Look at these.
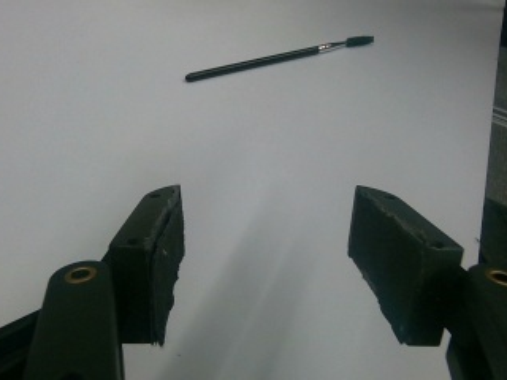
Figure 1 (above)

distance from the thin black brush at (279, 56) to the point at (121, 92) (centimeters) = 13
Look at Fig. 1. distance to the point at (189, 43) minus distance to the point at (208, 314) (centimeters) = 11
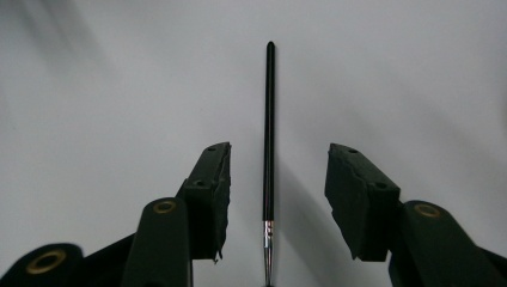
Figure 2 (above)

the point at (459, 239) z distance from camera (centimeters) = 6
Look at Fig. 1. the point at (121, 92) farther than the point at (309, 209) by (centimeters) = 4
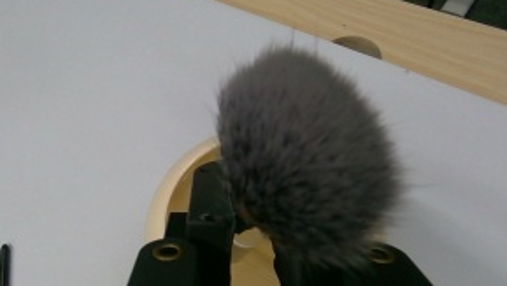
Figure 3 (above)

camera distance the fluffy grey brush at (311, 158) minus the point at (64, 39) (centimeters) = -30
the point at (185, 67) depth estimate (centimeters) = 33
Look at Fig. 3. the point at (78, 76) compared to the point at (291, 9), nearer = point at (78, 76)
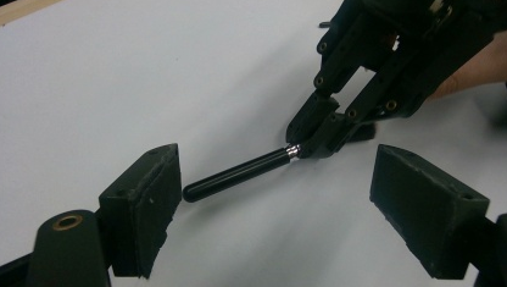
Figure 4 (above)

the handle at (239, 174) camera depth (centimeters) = 18
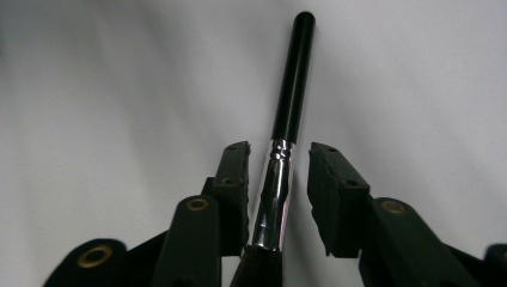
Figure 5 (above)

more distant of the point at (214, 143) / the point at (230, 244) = point at (214, 143)
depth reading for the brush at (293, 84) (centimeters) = 12
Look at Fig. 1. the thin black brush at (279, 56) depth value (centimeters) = 28
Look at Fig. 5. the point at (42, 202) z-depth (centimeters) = 12
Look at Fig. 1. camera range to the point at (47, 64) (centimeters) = 25
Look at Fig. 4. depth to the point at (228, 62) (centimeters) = 27
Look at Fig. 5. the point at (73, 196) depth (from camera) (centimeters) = 12
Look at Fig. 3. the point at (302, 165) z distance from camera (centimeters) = 7
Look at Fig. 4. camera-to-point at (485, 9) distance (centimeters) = 11
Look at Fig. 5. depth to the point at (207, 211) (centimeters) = 6
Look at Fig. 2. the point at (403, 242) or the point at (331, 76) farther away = point at (331, 76)
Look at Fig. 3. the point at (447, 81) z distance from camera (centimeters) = 33
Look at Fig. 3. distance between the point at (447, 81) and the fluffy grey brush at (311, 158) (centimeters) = 31
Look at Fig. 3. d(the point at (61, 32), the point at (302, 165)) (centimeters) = 39
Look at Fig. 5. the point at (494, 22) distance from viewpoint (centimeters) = 14
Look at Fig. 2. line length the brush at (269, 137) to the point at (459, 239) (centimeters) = 10
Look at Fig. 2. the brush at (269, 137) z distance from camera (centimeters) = 15
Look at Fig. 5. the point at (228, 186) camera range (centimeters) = 7
